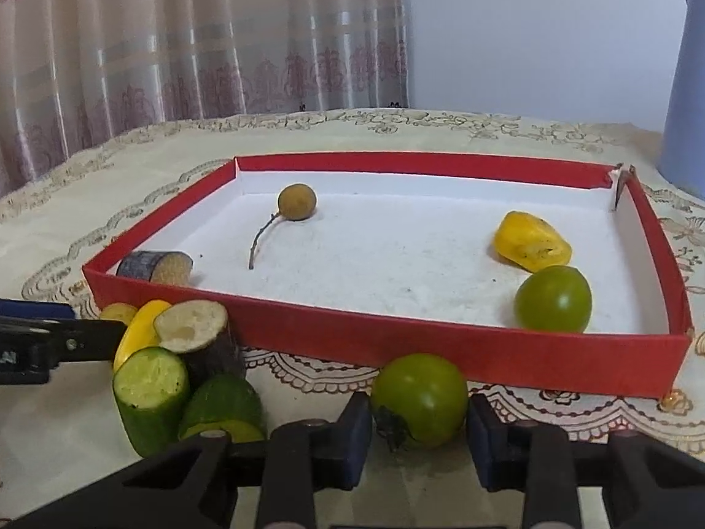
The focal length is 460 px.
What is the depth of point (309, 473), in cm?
7.3
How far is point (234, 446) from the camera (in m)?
0.087
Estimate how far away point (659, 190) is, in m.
0.368
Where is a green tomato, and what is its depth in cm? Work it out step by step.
Pixel: (553, 299)
Endpoints: (515, 297), (591, 300)
Span in the image = √((591 - 515)² + (300 - 297)²) = 76 px
Actual span ≈ 3.3 cm
Distance = focal length × actual span / span in the image = 460 × 3.3 / 76 = 20.0 cm
